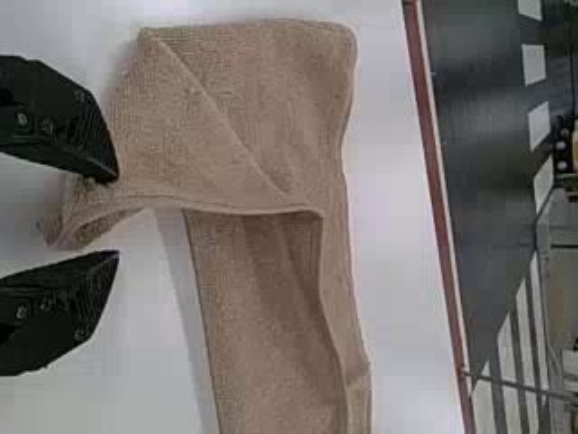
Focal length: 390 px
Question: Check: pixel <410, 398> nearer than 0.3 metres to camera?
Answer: No

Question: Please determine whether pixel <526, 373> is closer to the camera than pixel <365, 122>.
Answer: No

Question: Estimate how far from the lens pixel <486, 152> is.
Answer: Approximately 4.034 metres

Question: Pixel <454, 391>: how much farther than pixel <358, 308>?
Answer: Approximately 0.205 metres

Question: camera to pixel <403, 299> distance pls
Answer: Approximately 0.519 metres

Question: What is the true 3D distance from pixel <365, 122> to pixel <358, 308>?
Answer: Approximately 0.211 metres

